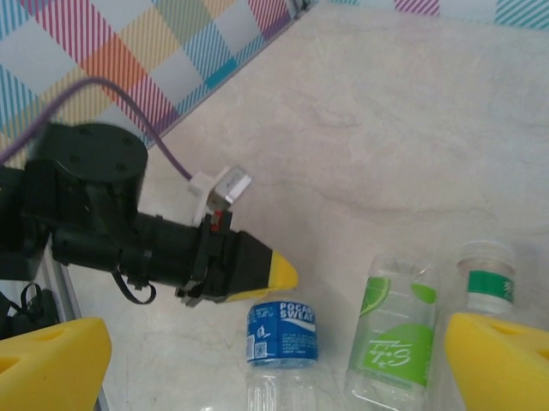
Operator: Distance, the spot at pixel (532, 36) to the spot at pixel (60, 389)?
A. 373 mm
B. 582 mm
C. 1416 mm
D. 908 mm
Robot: B. 582 mm
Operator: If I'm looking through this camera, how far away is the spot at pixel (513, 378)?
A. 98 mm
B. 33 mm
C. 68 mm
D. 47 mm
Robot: C. 68 mm
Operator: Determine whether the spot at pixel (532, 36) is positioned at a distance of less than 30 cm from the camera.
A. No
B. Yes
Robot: A. No
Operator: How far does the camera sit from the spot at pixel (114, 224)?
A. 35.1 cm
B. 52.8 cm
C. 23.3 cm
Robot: C. 23.3 cm
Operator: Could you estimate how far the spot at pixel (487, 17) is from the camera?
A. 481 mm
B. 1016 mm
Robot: A. 481 mm
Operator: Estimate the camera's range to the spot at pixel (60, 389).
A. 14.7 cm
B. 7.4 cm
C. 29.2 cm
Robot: B. 7.4 cm
